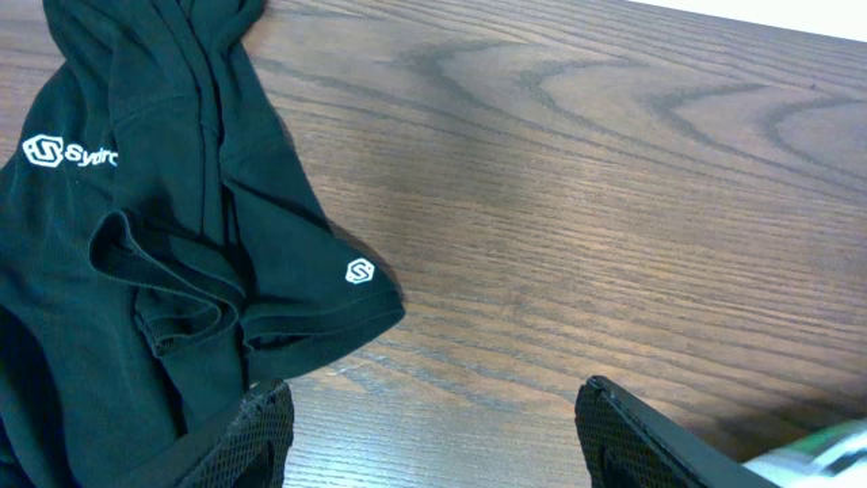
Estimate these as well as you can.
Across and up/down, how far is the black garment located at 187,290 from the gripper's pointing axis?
Left by 0.144 m, then down by 0.063 m.
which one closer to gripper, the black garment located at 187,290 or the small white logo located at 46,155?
The black garment.
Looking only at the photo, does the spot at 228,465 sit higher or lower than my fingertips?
Lower.
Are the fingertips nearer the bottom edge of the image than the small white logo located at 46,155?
Yes.
